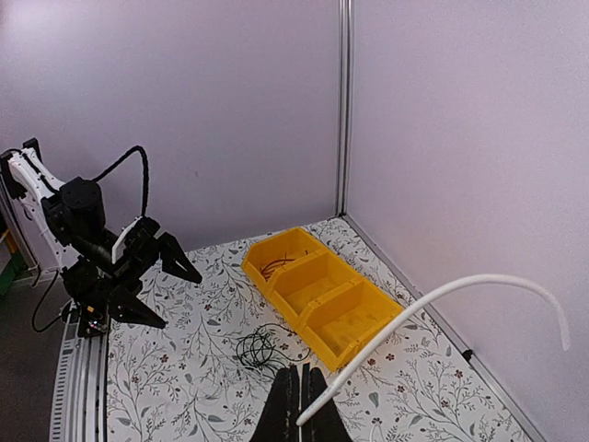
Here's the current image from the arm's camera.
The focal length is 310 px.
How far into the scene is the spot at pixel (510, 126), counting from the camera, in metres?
0.397 m
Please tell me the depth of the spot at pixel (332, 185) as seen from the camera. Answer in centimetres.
100.2 cm
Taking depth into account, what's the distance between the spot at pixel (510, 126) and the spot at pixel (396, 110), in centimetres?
30.8 cm
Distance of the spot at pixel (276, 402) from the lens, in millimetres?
71 mm
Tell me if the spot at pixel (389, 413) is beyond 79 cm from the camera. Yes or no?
no
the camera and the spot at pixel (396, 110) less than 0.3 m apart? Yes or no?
no
